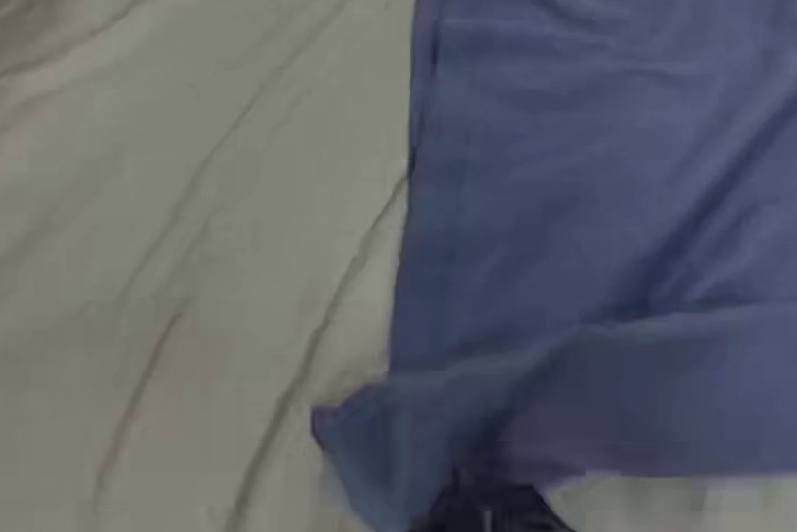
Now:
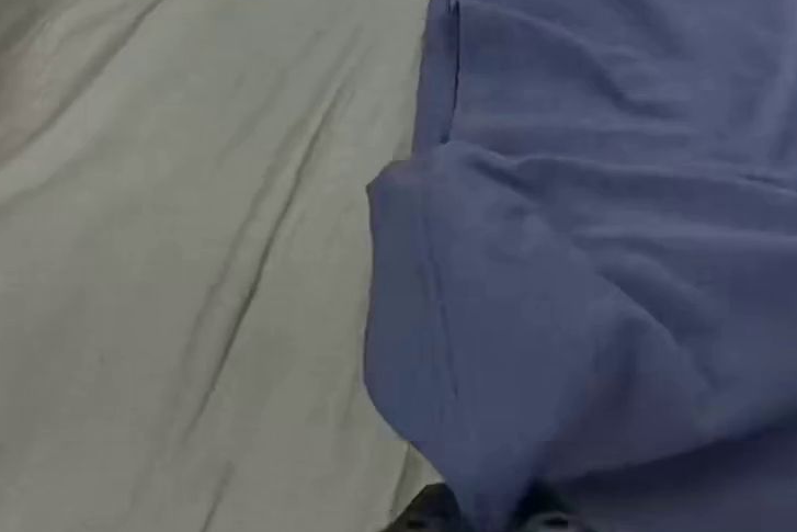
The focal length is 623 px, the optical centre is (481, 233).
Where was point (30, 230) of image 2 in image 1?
[72, 107]
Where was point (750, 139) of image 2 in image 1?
[657, 70]
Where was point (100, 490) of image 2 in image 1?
[104, 281]
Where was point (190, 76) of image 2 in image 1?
[218, 9]
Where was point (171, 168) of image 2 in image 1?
[197, 67]
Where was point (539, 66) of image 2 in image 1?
[496, 14]
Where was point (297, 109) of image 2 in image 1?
[303, 33]
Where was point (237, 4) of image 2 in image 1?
out of view
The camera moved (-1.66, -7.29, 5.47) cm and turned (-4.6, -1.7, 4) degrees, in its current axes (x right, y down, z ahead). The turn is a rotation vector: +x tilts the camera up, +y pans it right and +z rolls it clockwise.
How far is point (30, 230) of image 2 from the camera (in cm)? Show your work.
Match in image 1: (72, 107)
Lens distortion: too large to triangulate
Estimated depth ≈ 22.6 cm
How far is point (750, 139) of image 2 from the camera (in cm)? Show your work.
Match in image 1: (657, 70)
Lens distortion: too large to triangulate
Estimated depth ≈ 22.8 cm
